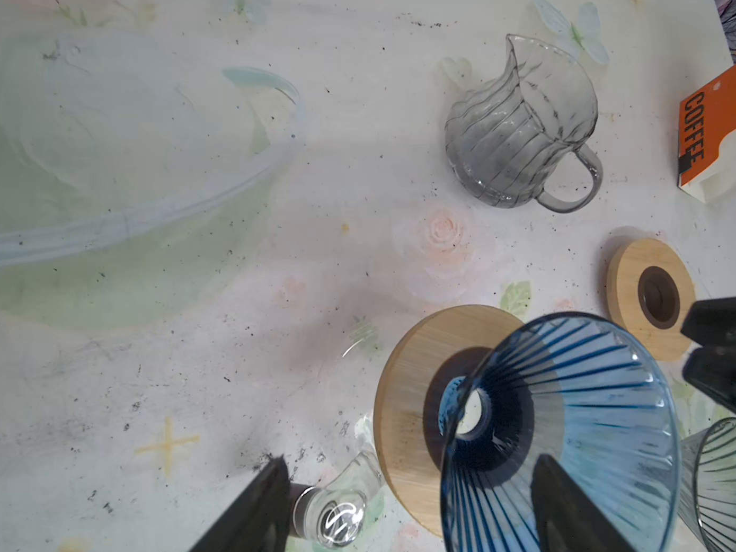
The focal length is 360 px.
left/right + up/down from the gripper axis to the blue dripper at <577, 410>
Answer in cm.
right 7.1, down 2.8
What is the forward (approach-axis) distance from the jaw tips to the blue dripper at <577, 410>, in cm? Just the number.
4.9
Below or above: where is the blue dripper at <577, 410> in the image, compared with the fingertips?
above
